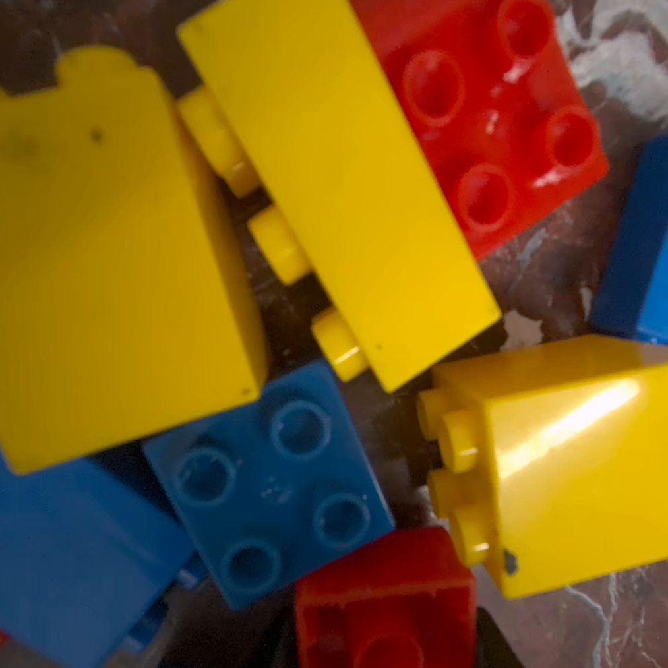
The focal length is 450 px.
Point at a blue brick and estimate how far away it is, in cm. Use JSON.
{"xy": [264, 473], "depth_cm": 7.3}
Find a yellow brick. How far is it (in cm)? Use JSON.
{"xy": [295, 102], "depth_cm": 5.4}
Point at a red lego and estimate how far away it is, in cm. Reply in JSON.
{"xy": [388, 607], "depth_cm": 8.4}
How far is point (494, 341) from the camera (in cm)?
9.7
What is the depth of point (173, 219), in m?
0.054
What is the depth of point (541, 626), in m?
0.113
